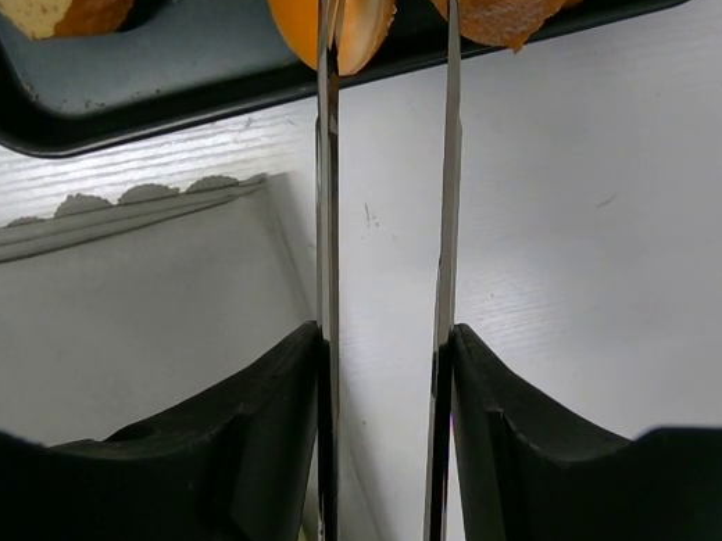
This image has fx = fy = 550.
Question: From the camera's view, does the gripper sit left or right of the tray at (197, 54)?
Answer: Right.

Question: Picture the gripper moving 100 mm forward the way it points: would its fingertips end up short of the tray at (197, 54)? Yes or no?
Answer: Yes.

